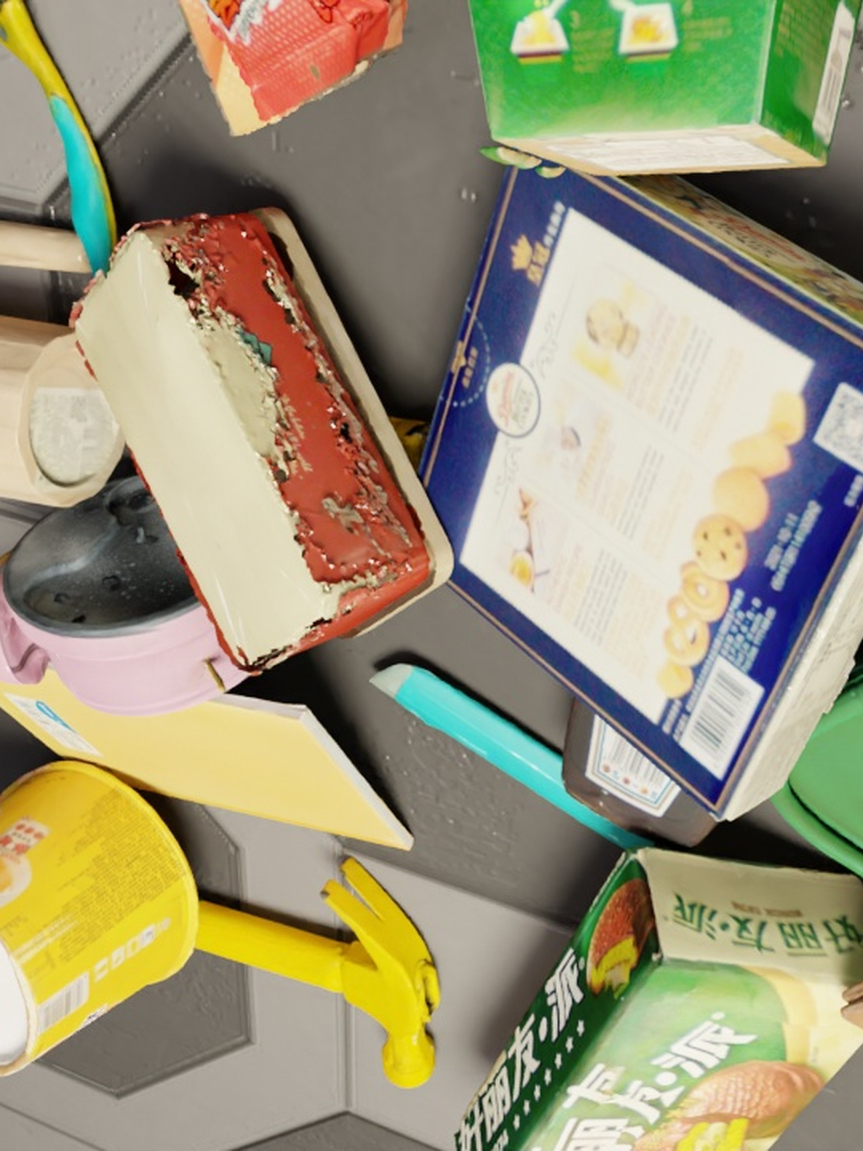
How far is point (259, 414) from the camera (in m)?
0.53
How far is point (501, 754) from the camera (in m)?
0.67
